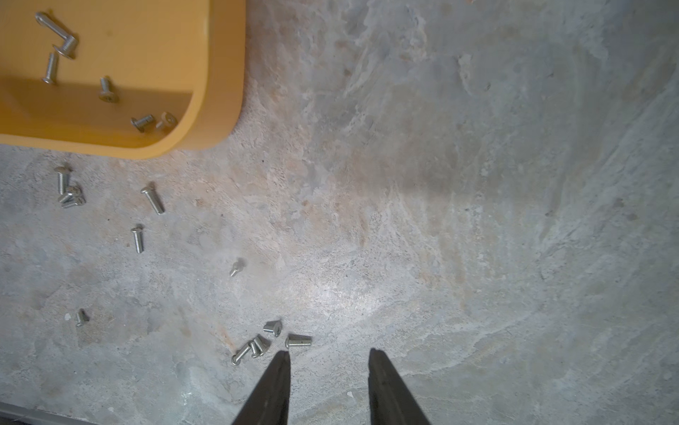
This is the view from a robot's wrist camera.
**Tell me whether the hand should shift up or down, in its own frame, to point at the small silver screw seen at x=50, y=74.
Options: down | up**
up

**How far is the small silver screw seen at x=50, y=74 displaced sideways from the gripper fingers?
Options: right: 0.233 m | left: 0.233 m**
left: 0.233 m

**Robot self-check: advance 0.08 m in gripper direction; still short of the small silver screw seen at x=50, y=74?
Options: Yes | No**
Yes

